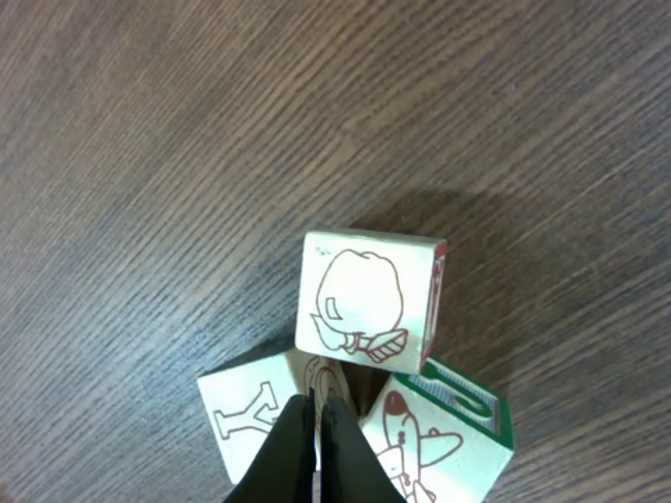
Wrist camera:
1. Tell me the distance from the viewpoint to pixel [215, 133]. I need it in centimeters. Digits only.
14.7
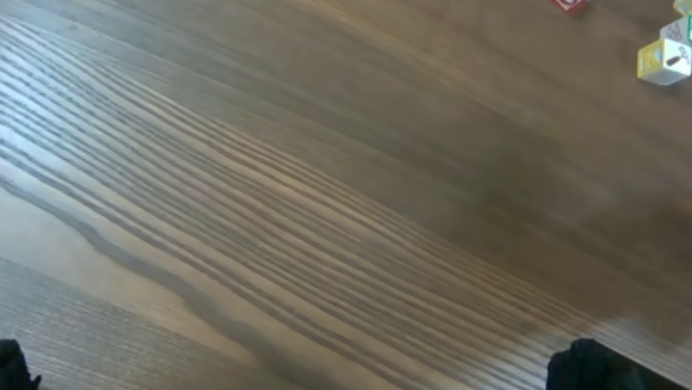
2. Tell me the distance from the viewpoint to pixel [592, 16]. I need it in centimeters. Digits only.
52.6
